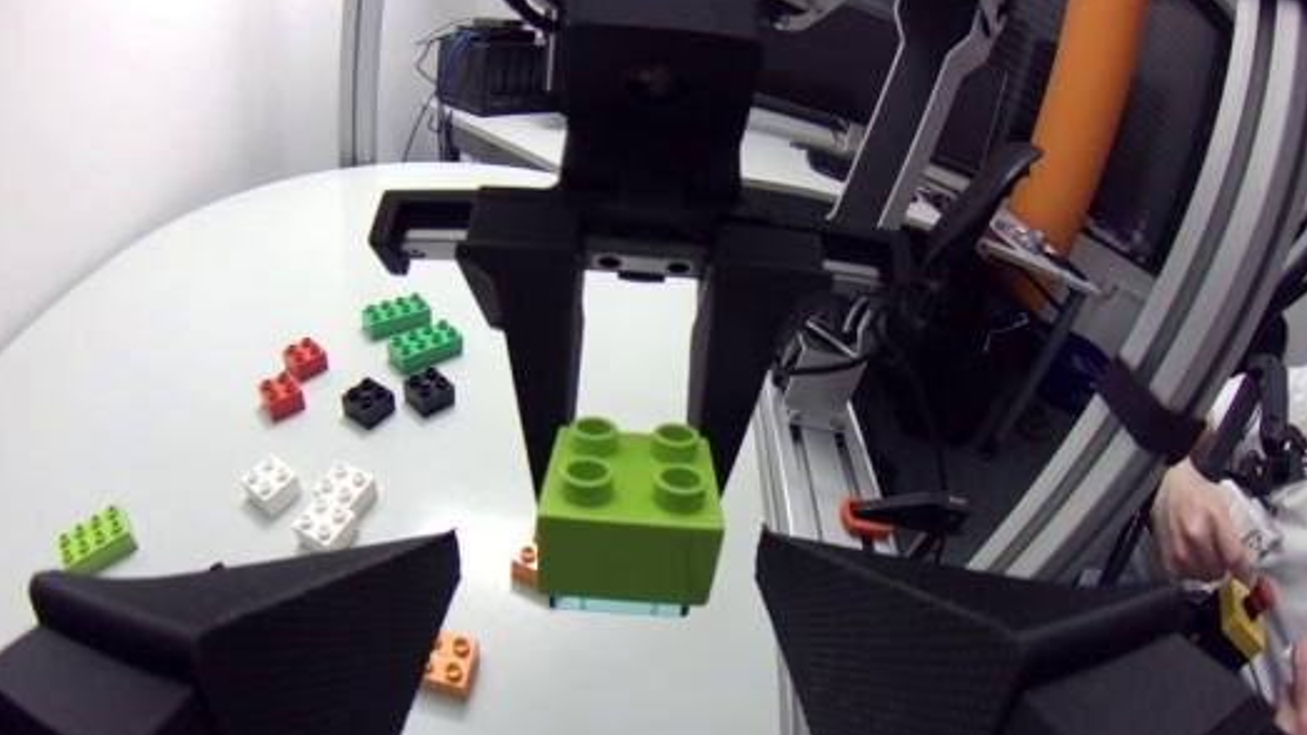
With the orange brick @ 456,656 as the reference, is the lime square brick @ 633,516 down or up on screen? Up
Depth relative to the camera, the lime square brick @ 633,516 vs the orange brick @ 456,656: closer or farther? Closer
Which lateral direction should the orange brick @ 456,656 be displaced in so that it is horizontally centred in the frame, the camera remaining stationary? Right
Would the lime square brick @ 633,516 turn out too wide for fingers spreading to 0.05 m? Return a boolean. False
